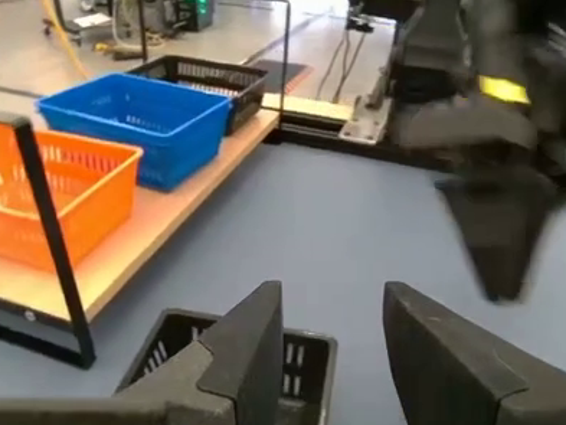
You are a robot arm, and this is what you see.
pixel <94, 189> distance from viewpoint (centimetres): 32.8
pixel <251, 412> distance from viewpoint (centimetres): 7.2
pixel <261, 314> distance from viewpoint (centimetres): 8.5
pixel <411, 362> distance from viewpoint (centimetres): 8.5
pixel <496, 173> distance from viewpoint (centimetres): 24.6
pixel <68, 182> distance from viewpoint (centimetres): 41.2
